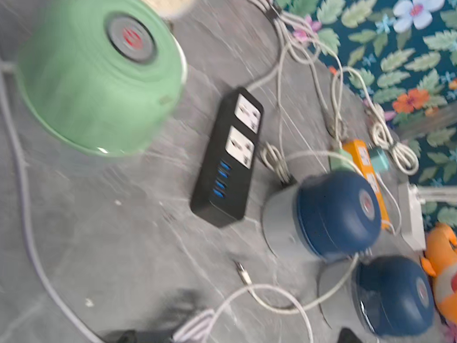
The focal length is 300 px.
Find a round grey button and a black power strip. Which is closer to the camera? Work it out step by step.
Round grey button: pixel (130, 36), depth ≈ 16.1 cm
Black power strip: pixel (221, 191), depth ≈ 28.5 cm
Comparison: 16.1 < 28.5
Closer to the camera: round grey button
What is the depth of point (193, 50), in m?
0.362
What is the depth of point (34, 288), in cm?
19.0
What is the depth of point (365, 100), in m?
0.732
